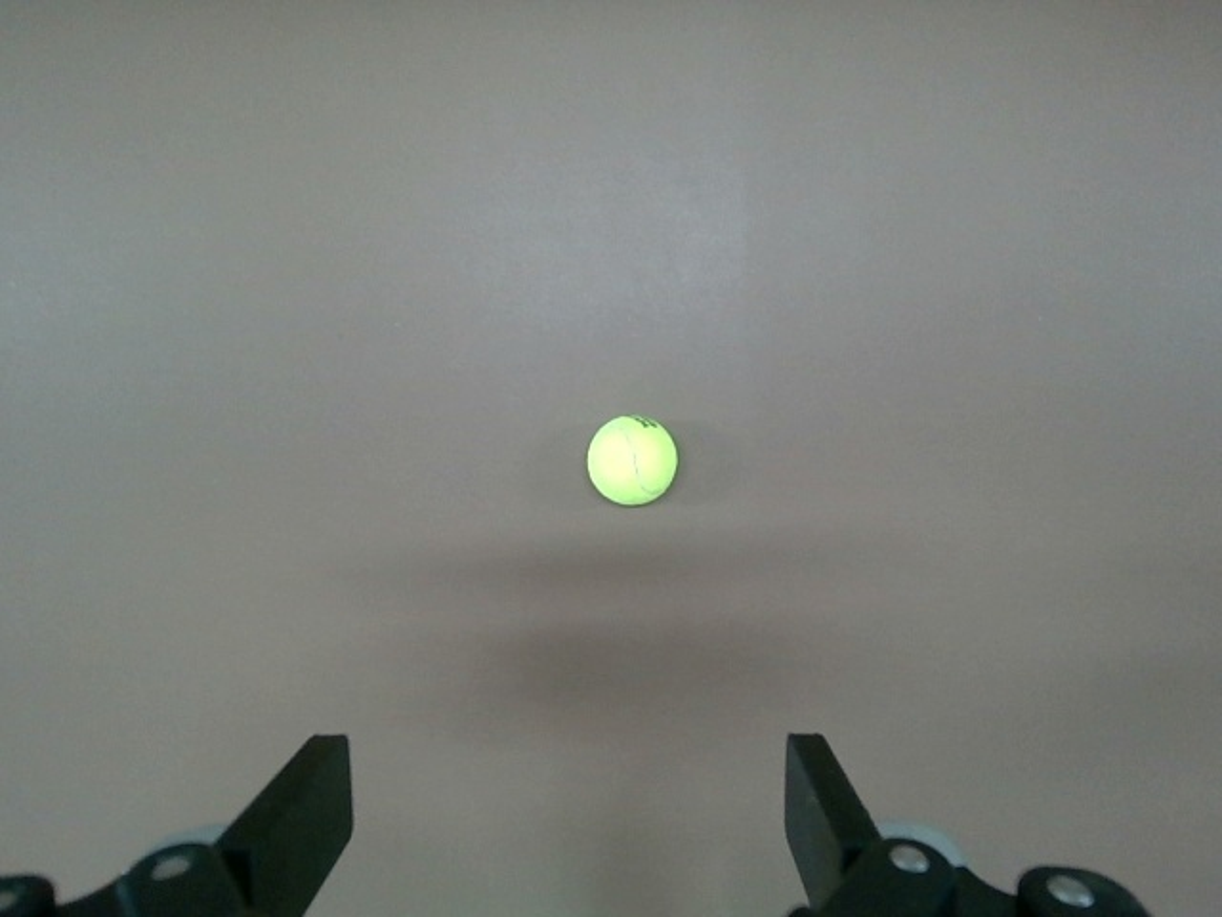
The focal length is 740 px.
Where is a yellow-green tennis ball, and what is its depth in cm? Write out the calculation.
Location: (634, 457)
Edge pixels: (632, 415), (632, 505)
Size in pixels = 505 − 415 = 90 px
True size ≈ 6.5 cm
Depth = focal length × true size ÷ size in pixels = 740 × 6.5 ÷ 90 = 53.4 cm
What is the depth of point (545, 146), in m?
0.55
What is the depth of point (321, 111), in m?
0.55
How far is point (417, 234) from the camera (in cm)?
56.1
